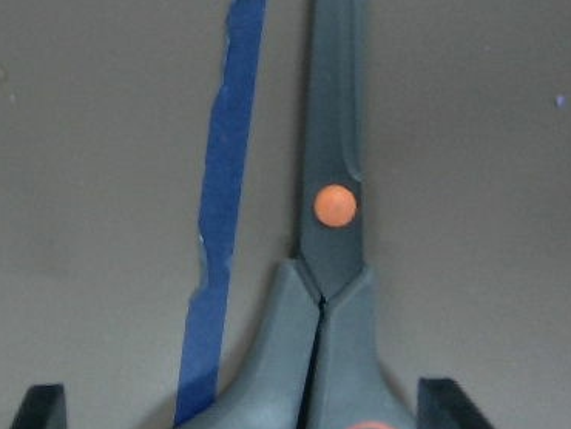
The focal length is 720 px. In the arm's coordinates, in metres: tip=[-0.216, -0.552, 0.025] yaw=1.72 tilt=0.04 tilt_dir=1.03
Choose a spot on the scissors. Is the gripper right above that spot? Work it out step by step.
Scissors: at (310, 385)
Going straight down, the gripper lands at: (229, 358)
Gap right in the image: about 0.021 m
Gap up in the image: about -0.007 m
Image right, in the arm's axes = (cos(yaw), sin(yaw)) = (cos(1.72), sin(1.72)) = (-0.149, 0.989)
Image up, in the arm's axes = (-sin(yaw), cos(yaw)) = (-0.989, -0.149)
Move = gap right * image right + gap up * image up = 0.021 * (-0.149, 0.989) + (-0.007) * (-0.989, -0.149) = (0.004, 0.022) m
New position = tip + move = (-0.216, -0.552) + (0.004, 0.022) = (-0.212, -0.530) m
Length of the move = sqrt(0.004^2 + 0.022^2) = 0.022 m
Lined up (within 0.02 m)? 0.022 >= 0.02, so no
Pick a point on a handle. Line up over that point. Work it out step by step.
Handle: at (252, 420)
Going straight down, the gripper lands at: (229, 358)
Gap right in the image: about 0.006 m
Gap up in the image: about -0.016 m
Image right, in the arm's axes = (cos(yaw), sin(yaw)) = (cos(1.72), sin(1.72)) = (-0.149, 0.989)
Image up, in the arm's axes = (-sin(yaw), cos(yaw)) = (-0.989, -0.149)
Move = gap right * image right + gap up * image up = 0.006 * (-0.149, 0.989) + (-0.016) * (-0.989, -0.149) = (0.015, 0.008) m
New position = tip + move = (-0.216, -0.552) + (0.015, 0.008) = (-0.201, -0.544) m
Length of the move = sqrt(0.015^2 + 0.008^2) = 0.017 m
Already lined up (within 0.02 m)? 0.017 < 0.02, so yes
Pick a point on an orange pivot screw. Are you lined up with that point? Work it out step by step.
Orange pivot screw: at (334, 204)
Going straight down, the gripper lands at: (229, 358)
Gap right in the image: about 0.025 m
Gap up in the image: about 0.042 m
Image right, in the arm's axes = (cos(yaw), sin(yaw)) = (cos(1.72), sin(1.72)) = (-0.149, 0.989)
Image up, in the arm's axes = (-sin(yaw), cos(yaw)) = (-0.989, -0.149)
Move = gap right * image right + gap up * image up = 0.025 * (-0.149, 0.989) + 0.042 * (-0.989, -0.149) = (-0.045, 0.018) m
New position = tip + move = (-0.216, -0.552) + (-0.045, 0.018) = (-0.261, -0.534) m
Length of the move = sqrt((-0.045)^2 + 0.018^2) = 0.048 m
Lined up (within 0.02 m)? 0.048 >= 0.02, so no
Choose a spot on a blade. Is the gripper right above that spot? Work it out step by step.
Blade: at (331, 253)
Going straight down, the gripper lands at: (229, 358)
Gap right in the image: about 0.026 m
Gap up in the image: about 0.029 m
Image right, in the arm's axes = (cos(yaw), sin(yaw)) = (cos(1.72), sin(1.72)) = (-0.149, 0.989)
Image up, in the arm's axes = (-sin(yaw), cos(yaw)) = (-0.989, -0.149)
Move = gap right * image right + gap up * image up = 0.026 * (-0.149, 0.989) + 0.029 * (-0.989, -0.149) = (-0.033, 0.021) m
New position = tip + move = (-0.216, -0.552) + (-0.033, 0.021) = (-0.249, -0.531) m
Length of the move = sqrt((-0.033)^2 + 0.021^2) = 0.039 m
Lined up (within 0.02 m)? 0.039 >= 0.02, so no
